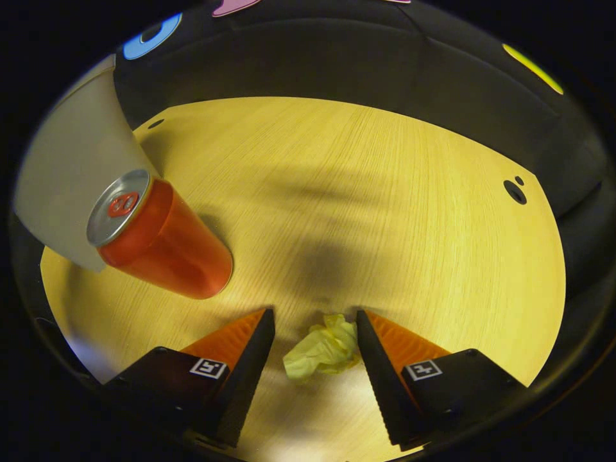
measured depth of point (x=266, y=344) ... 5 inches
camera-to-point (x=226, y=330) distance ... 4 inches
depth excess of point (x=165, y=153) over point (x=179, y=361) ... 9 inches
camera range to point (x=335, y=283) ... 6 inches
